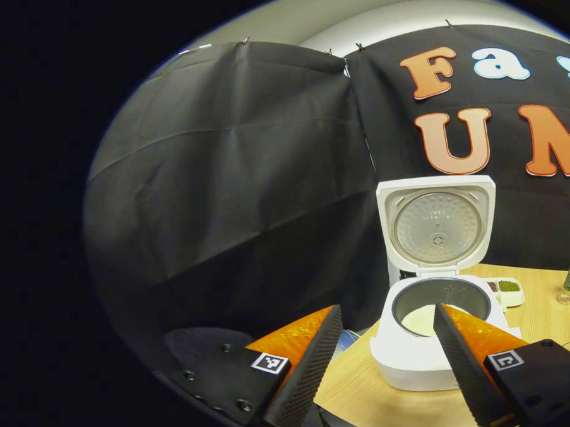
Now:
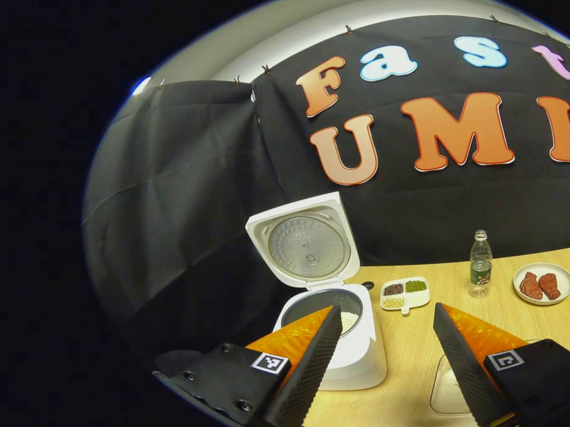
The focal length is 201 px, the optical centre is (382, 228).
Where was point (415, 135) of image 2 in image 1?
[530, 139]
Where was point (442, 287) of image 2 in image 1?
[533, 290]
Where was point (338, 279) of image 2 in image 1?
[455, 267]
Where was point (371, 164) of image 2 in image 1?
[482, 158]
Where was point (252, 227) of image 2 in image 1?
[386, 194]
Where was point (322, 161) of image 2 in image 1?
[426, 146]
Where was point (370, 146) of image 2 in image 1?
[484, 140]
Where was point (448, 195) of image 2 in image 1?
[550, 202]
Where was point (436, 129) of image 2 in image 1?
[550, 137]
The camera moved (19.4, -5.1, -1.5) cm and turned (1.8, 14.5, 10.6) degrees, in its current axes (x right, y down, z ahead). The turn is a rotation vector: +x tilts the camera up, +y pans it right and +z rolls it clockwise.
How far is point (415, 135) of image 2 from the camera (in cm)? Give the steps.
In image 1: (530, 139)
Lens distortion: too large to triangulate
Depth ≈ 64.9 cm
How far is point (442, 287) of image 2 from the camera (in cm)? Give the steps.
In image 1: (533, 290)
Lens distortion: too large to triangulate
Depth ≈ 61.0 cm
